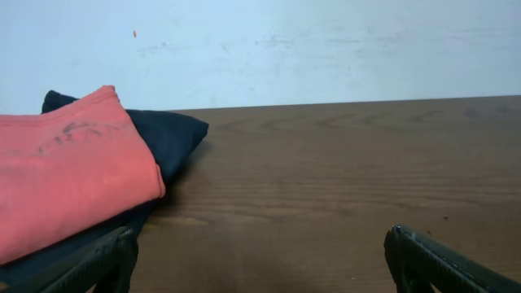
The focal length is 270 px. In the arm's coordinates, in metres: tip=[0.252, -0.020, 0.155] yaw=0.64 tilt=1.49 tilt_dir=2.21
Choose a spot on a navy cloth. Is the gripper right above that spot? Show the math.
Navy cloth: at (172, 133)
Spot straight below the gripper: below the picture
Error right in the picture ≈ -0.120 m
Error up in the picture ≈ 0.256 m
Picture right, in the arm's axes = (cos(yaw), sin(yaw)) = (cos(0.64), sin(0.64)) = (0.802, 0.597)
Picture up, in the arm's axes = (-sin(yaw), cos(yaw)) = (-0.597, 0.802)
Move = error right * picture right + error up * picture up = -0.120 * (0.802, 0.597) + 0.256 * (-0.597, 0.802) = (-0.249, 0.134) m
Goal = tip + move = (0.252, -0.020) + (-0.249, 0.134) = (0.003, 0.114) m
Distance to move = sqrt((-0.249)^2 + 0.134^2) = 0.283 m
Lined up (within 0.02 m)? 0.283 >= 0.02, so no
